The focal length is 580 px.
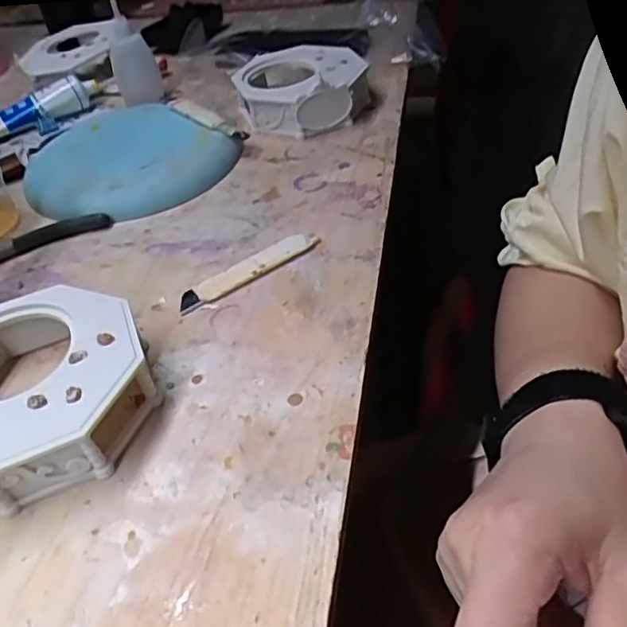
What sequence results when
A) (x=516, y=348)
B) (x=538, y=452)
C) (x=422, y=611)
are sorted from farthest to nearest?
(x=422, y=611), (x=516, y=348), (x=538, y=452)

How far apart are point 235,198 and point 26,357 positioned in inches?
7.57

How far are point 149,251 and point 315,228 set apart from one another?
0.394 feet

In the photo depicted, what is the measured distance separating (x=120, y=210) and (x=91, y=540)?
0.27 meters

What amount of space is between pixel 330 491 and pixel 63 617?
4.74 inches

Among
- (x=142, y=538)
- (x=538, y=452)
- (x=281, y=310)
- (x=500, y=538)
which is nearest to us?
(x=500, y=538)

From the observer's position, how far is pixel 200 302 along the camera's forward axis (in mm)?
368

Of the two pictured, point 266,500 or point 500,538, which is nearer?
point 500,538

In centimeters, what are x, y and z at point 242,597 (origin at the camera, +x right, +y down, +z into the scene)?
(-2.9, 11.4, 23.5)

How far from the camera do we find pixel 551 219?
13.58 inches

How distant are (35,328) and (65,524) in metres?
0.12

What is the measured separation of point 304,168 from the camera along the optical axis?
474 mm

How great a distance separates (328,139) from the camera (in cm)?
50.8

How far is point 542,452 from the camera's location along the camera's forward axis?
0.730 feet

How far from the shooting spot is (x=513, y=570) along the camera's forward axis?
0.18 m

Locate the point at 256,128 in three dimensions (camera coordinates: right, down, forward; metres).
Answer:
(-0.050, -0.164, 0.517)

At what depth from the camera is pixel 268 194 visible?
0.45m

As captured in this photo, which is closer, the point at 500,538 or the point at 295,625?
the point at 500,538

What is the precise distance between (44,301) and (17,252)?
4.90 inches

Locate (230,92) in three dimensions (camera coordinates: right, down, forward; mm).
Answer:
(-85, -225, 595)

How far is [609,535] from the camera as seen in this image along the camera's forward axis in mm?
194

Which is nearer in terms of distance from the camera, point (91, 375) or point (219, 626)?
point (219, 626)

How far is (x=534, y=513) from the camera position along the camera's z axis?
0.624 ft
